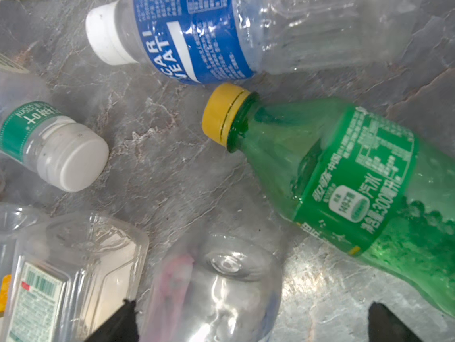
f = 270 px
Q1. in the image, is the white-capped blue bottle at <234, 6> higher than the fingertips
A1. yes

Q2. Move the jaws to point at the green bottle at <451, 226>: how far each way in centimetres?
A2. 7.6 to the right, 2.2 up

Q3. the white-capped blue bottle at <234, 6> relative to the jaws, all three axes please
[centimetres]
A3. 0.6 to the left, 9.2 up, 6.7 forward

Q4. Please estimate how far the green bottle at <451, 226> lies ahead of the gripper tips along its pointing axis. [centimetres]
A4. 1.8

